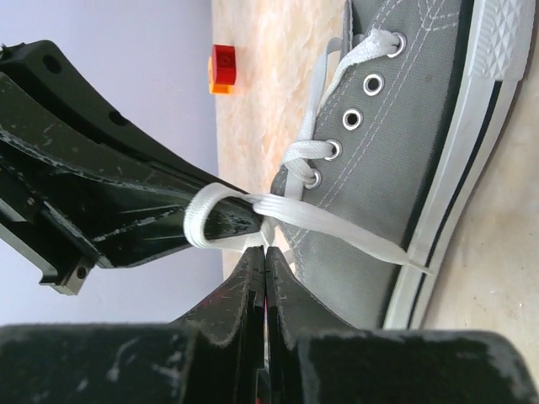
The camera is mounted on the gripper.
The sneaker lies roughly 6.5 cm from the fingertips.
